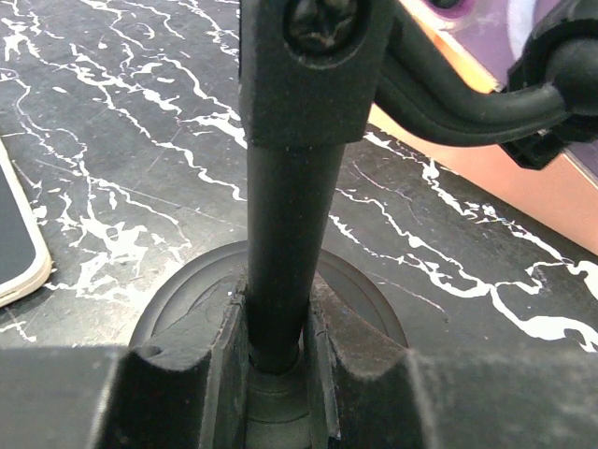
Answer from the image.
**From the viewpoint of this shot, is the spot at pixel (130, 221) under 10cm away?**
No

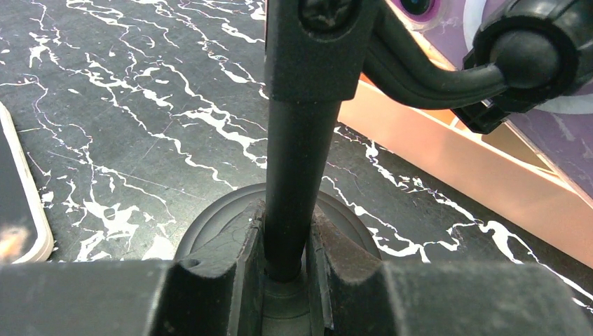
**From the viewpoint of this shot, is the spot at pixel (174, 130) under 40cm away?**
Yes

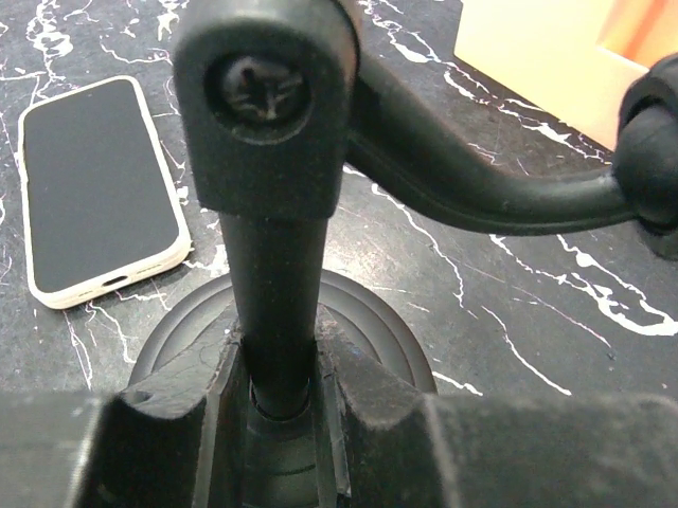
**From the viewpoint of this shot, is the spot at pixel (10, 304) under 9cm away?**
No

